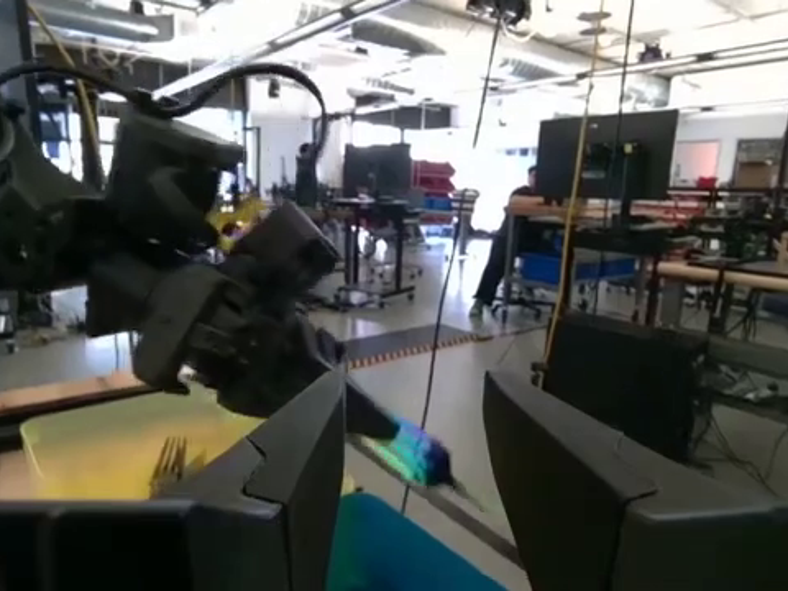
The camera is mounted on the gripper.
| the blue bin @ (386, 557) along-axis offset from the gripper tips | 19.1 centimetres |
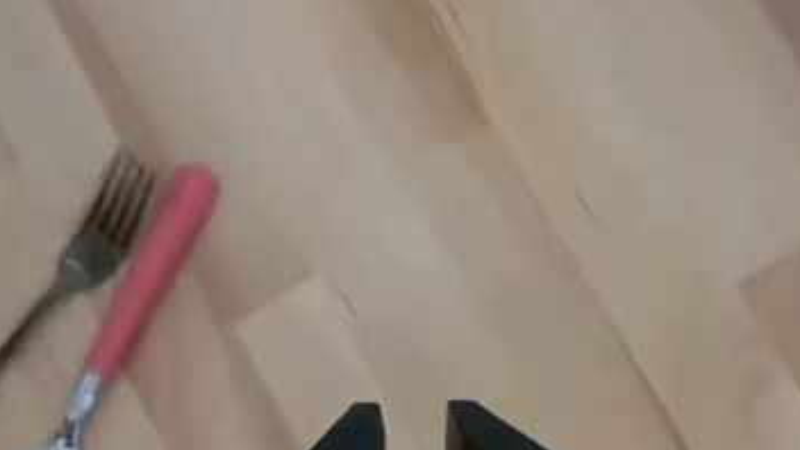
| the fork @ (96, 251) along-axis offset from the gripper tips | 20.7 centimetres |
